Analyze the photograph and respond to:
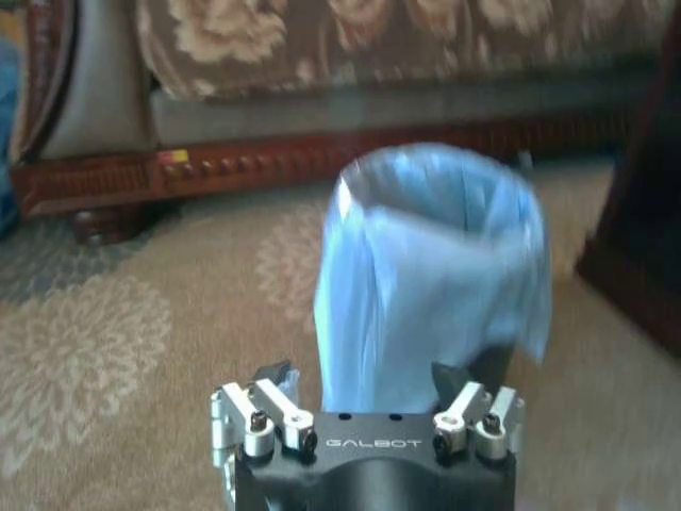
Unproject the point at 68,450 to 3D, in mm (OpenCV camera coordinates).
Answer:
(-373, 194, 460)

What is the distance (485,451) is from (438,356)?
0.182 meters

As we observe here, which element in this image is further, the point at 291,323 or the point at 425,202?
the point at 291,323

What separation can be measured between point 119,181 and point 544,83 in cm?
107.6

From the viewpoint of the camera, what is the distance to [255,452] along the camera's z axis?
0.415ft

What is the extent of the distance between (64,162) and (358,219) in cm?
71.1

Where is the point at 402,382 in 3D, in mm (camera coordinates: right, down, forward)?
(49, 80, 297)

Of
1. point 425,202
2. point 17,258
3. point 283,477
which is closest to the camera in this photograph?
point 283,477

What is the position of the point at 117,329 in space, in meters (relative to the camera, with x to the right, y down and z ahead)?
(-0.407, 0.095, 0.612)

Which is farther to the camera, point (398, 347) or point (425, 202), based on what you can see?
point (425, 202)

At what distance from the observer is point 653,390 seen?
0.545 metres

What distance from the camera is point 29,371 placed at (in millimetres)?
546

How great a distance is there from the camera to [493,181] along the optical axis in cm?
42.0

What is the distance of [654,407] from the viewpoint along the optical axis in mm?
524

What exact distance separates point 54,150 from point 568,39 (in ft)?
3.727

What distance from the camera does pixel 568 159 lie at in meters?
1.197

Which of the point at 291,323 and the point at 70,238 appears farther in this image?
the point at 70,238

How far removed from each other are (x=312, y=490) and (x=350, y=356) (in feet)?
0.602

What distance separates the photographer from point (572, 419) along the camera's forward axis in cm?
50.7

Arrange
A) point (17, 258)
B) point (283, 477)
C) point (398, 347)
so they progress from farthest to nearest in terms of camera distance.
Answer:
point (17, 258)
point (398, 347)
point (283, 477)

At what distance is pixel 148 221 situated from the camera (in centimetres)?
85.8

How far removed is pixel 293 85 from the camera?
2.269 feet

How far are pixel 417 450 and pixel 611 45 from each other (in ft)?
3.503
